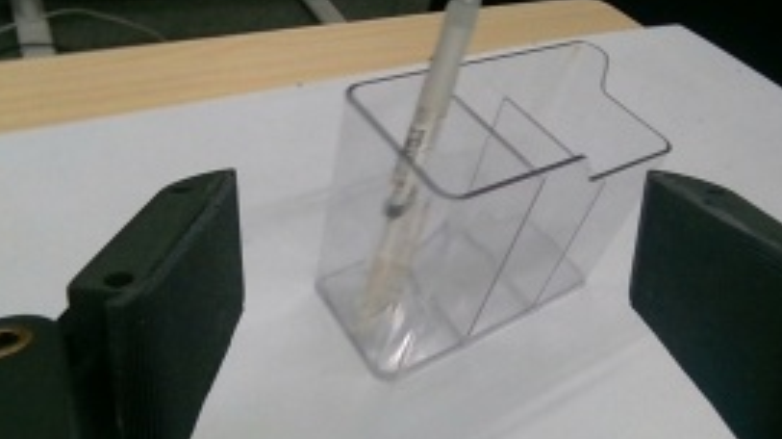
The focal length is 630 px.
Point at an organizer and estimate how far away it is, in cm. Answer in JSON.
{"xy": [515, 200], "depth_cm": 20.6}
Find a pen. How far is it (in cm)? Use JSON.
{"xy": [405, 220], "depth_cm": 20.3}
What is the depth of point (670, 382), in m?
0.28
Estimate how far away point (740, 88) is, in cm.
51.6
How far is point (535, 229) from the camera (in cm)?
23.2
